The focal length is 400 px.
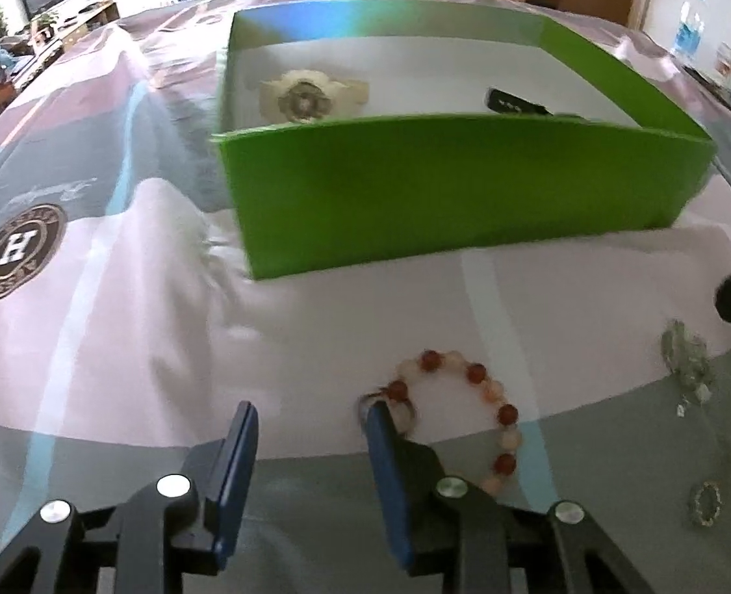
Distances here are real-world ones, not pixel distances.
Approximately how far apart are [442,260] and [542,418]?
0.271 ft

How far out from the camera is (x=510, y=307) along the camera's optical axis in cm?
17.2

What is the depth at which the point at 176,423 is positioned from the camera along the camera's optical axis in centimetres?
12.6

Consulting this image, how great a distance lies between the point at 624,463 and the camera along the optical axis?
0.433 ft

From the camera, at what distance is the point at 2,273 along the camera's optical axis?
171 mm

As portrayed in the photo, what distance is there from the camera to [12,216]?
0.20 meters

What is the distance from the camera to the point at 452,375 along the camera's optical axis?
0.15 meters

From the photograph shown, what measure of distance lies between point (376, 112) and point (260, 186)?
0.17 metres

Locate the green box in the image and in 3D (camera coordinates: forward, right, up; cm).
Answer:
(439, 203), at (15.8, 3.1, 3.8)

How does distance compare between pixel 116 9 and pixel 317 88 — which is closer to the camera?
pixel 317 88

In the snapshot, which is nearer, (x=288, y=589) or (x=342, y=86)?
(x=288, y=589)

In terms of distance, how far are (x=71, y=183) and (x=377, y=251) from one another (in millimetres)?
227

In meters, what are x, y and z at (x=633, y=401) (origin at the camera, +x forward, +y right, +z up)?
(0.148, 0.124, -0.045)

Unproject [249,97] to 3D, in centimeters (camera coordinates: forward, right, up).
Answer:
(23.8, -7.4, 13.6)

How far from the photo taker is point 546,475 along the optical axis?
0.13 m

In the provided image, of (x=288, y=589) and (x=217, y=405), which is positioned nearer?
(x=288, y=589)

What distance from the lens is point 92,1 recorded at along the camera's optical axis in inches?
109.66

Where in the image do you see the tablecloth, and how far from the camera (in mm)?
(50, 352), 145 mm

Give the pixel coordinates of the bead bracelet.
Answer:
(466, 412)

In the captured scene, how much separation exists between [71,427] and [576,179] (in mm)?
248
